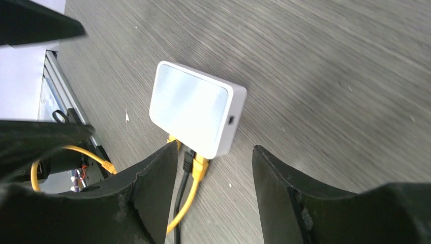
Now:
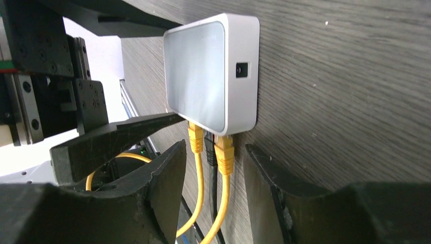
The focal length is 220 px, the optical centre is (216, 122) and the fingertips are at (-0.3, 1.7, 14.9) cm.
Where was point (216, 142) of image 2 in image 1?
[197, 158]
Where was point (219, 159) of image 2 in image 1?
[196, 170]
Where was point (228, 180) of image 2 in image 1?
[198, 184]
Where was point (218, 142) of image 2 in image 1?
[198, 159]
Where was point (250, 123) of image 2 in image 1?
[226, 152]
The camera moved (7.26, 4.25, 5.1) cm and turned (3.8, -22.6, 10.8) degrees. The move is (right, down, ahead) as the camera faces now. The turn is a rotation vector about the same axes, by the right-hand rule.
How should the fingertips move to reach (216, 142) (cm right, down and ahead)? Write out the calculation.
Same point in image 1: (197, 158)
Lens distortion: small
With the camera's turn undone = (197, 158) rotated by (-3.8, 22.6, -10.8) degrees = (295, 170)
Shift in x = 295 - 216 = 79 px
Pixels from centre = 295 - 216 = 79 px
Depth = (focal length * move right - pixels from centre * move ahead) / shift = (220 * 7.26 - 79 * 5.1) / 79 = (1597.2 - 402.9) / 79 = 1194.3 / 79 = 15.1 cm
Right of the camera = (x - centre x) * depth / focal length = (216 - 216) * 15.1 / 220 = 0.0 cm
Down from the camera = (y - centre y) * depth / focal length = (142 - 122) * 15.1 / 220 = 1.4 cm
Offset = (right, down, depth) - fingertips = (0.0, 1.4, 15.1) - (-0.3, 1.7, 14.9) = (0.3, -0.3, 0.2) cm
Between the fingers? yes
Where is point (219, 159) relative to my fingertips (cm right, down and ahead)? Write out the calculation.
Same point in image 1: (196, 170)
Lens distortion: small
With the camera's turn undone = (196, 170) rotated by (-3.8, 22.6, -10.8) degrees = (297, 183)
Shift in x = 297 - 219 = 78 px
Pixels from centre = 297 - 216 = 81 px
Depth = (focal length * move right - pixels from centre * move ahead) / shift = (220 * 7.26 - 81 * 5.1) / 78 = (1597.2 - 413.1) / 78 = 1184.1 / 78 = 15.2 cm
Right of the camera = (x - centre x) * depth / focal length = (219 - 216) * 15.2 / 220 = 0.2 cm
Down from the camera = (y - centre y) * depth / focal length = (159 - 122) * 15.2 / 220 = 2.6 cm
Offset = (right, down, depth) - fingertips = (0.2, 2.6, 15.2) - (-0.3, 1.7, 14.9) = (0.5, 0.9, 0.3) cm
Between the fingers? yes
